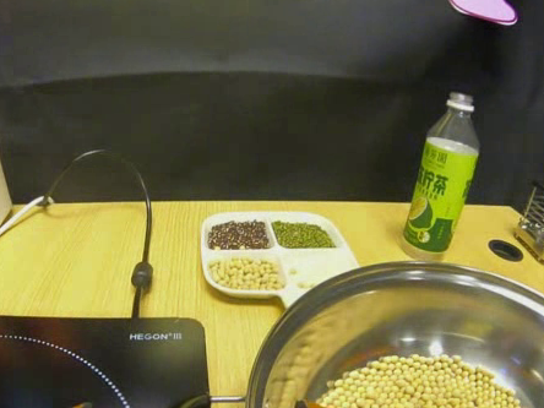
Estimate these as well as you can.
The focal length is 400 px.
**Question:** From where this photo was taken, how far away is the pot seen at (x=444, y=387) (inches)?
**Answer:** 8.8 inches

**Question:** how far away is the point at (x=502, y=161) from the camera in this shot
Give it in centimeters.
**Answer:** 63.1 centimeters

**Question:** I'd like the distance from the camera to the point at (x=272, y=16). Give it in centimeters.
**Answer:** 53.6 centimeters

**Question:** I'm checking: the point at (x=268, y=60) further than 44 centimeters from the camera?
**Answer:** Yes

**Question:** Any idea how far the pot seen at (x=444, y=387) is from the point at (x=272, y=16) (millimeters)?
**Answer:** 568 millimeters

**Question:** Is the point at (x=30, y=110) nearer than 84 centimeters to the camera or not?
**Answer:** Yes

